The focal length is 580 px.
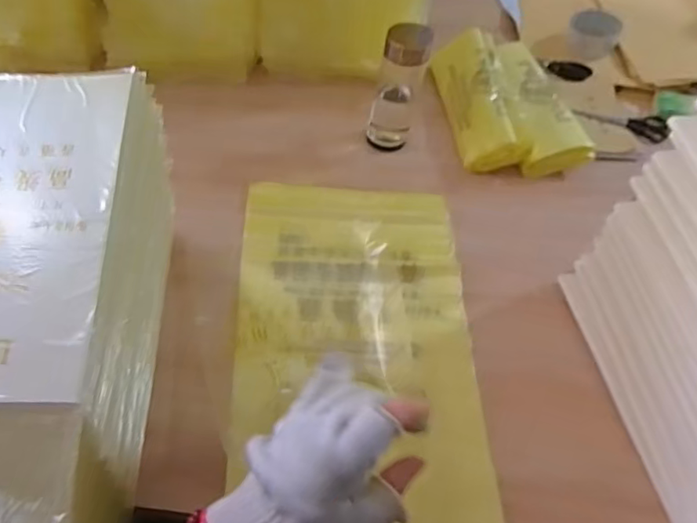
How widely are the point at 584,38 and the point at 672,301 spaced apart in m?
0.679

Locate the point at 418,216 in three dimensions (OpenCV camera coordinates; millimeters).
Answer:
(90, -64, 865)

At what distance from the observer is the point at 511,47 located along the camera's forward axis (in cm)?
109.2

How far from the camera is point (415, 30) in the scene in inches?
33.78

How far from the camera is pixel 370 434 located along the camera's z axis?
1.074 feet

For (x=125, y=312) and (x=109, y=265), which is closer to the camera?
(x=109, y=265)

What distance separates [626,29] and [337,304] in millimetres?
831

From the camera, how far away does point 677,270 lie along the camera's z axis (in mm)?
646

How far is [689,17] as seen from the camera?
1.227 meters

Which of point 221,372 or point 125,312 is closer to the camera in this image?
point 125,312

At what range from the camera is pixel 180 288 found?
2.433 feet

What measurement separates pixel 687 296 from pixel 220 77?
2.548 ft

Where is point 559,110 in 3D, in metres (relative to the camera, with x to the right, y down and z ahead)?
(0.318, -0.238, 1.000)

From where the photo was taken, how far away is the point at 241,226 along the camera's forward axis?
85.8 cm

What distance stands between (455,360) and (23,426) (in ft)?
1.734

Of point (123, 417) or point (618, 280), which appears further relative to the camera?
point (618, 280)

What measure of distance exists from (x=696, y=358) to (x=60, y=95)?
2.219 ft

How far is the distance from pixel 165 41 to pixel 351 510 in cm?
89.5

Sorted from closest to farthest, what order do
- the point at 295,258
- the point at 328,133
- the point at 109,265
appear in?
1. the point at 109,265
2. the point at 295,258
3. the point at 328,133

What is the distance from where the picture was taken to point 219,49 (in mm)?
1005

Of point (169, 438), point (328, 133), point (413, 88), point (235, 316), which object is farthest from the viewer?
point (328, 133)

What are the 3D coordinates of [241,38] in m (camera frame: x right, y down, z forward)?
(-0.195, -0.394, 1.002)

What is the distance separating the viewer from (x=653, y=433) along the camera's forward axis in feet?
2.263
